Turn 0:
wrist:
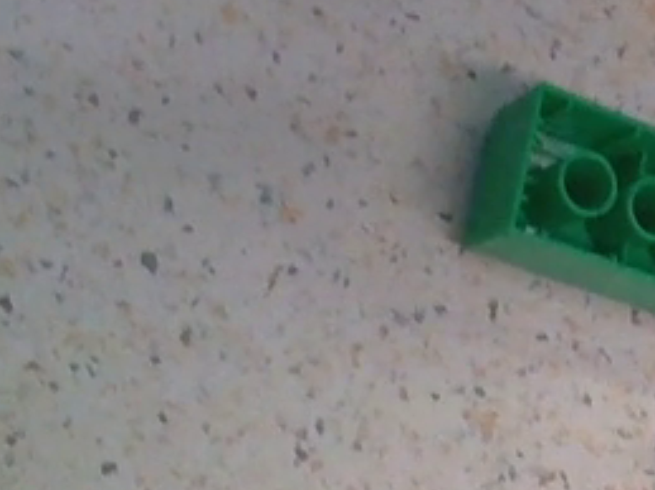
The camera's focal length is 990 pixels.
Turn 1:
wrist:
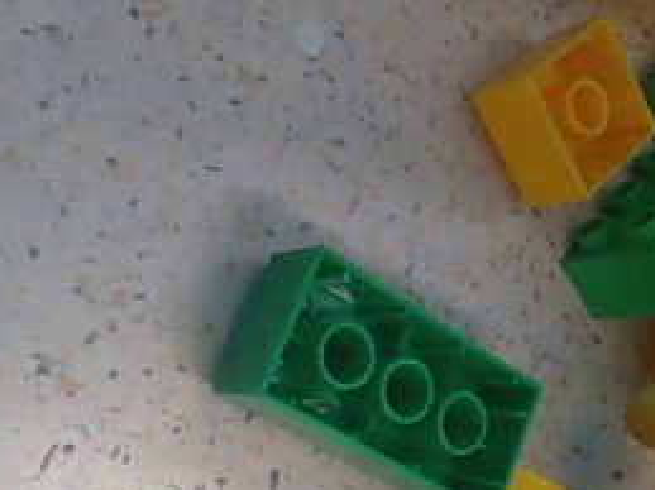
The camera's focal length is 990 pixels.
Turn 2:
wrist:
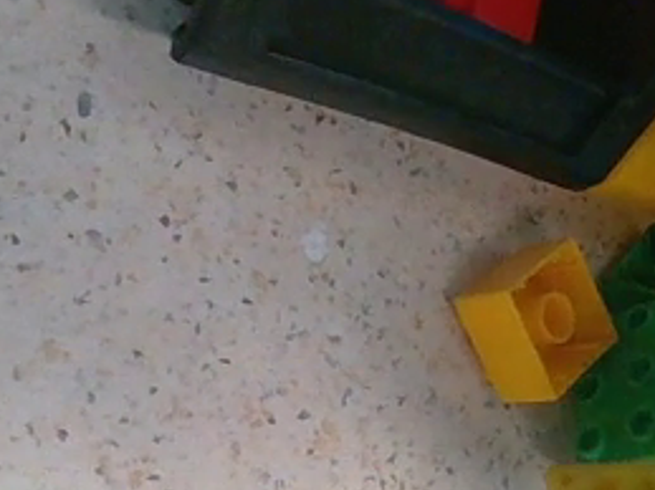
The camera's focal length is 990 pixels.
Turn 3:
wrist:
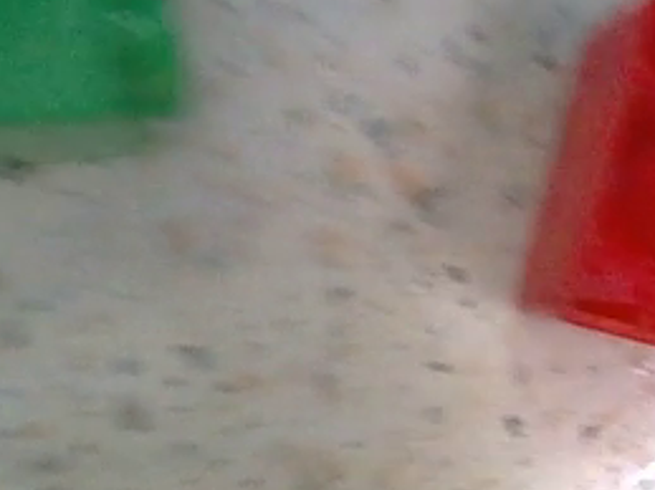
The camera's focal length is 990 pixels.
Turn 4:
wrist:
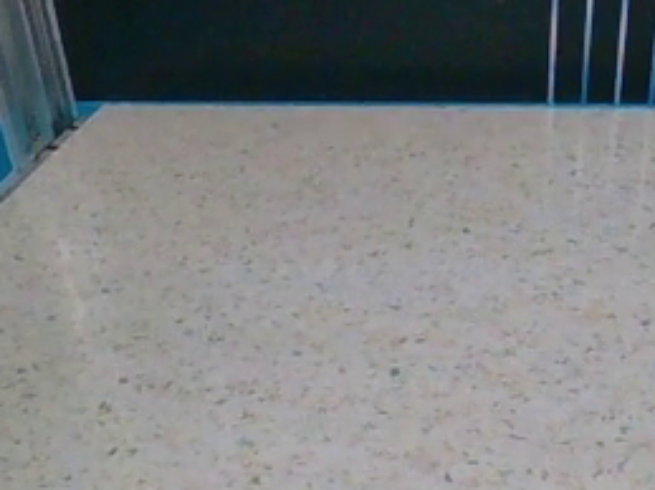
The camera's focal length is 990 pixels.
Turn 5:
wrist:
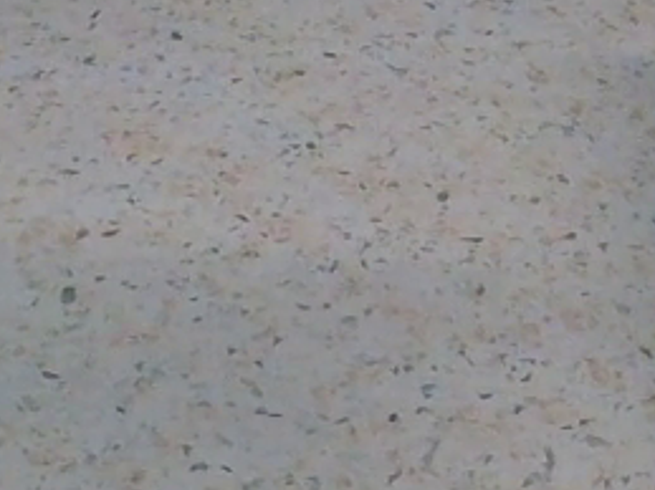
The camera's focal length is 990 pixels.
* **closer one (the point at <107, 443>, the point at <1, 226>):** the point at <107, 443>
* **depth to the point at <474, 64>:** 29.6 centimeters
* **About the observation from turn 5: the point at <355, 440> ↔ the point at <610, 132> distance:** 12.9 centimeters
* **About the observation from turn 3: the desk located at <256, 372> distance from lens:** 11.2 centimeters
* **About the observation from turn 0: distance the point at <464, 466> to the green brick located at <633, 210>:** 6.4 centimeters
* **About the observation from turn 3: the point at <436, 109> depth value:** 11.4 centimeters
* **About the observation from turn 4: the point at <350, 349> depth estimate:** 36.4 centimeters
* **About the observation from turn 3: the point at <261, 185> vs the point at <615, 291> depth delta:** 2.2 centimeters
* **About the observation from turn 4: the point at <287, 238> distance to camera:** 44.3 centimeters
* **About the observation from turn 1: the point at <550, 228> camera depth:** 25.1 centimeters
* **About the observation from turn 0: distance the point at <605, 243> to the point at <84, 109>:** 10.8 centimeters
